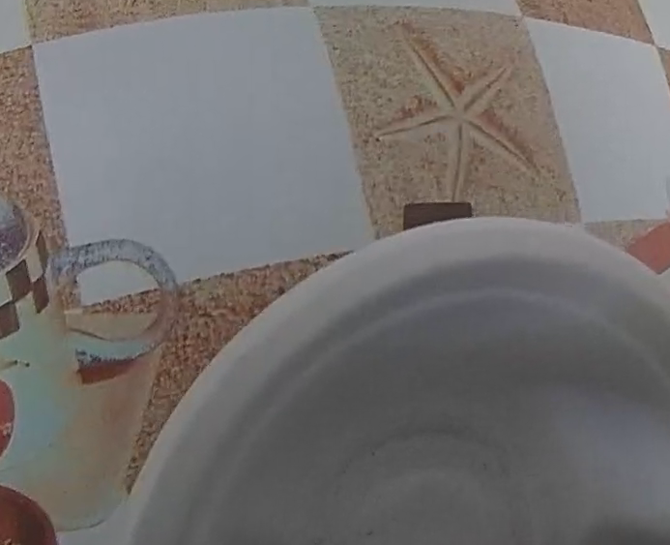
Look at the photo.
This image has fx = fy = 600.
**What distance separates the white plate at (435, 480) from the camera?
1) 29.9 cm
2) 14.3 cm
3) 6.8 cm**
2) 14.3 cm

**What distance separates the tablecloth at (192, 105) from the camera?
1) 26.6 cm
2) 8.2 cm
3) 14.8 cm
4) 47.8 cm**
3) 14.8 cm

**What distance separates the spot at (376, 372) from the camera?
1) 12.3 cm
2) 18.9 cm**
1) 12.3 cm

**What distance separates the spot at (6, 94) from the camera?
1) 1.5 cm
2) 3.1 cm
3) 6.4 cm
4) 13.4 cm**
4) 13.4 cm

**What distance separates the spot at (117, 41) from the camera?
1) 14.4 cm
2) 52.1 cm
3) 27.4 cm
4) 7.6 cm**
1) 14.4 cm

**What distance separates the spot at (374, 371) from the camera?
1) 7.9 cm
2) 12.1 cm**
2) 12.1 cm

